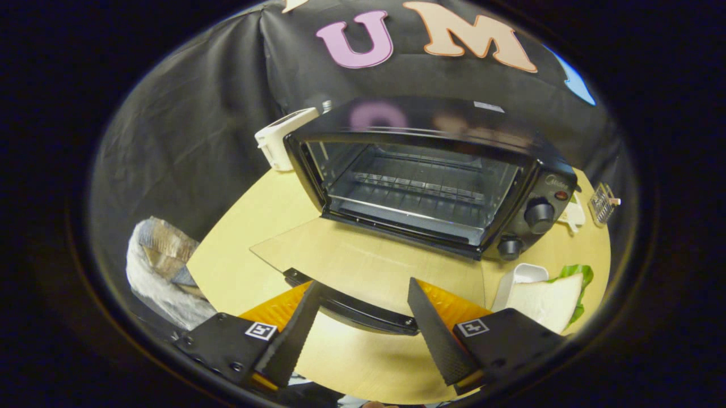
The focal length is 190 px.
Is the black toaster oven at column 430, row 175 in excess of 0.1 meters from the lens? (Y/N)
Y.

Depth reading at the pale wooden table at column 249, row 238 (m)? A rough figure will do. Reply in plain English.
That's 0.36 meters.

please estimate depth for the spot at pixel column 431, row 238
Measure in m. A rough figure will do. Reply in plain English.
Estimated at 0.24 meters.

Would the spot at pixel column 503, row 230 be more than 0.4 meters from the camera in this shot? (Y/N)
N.

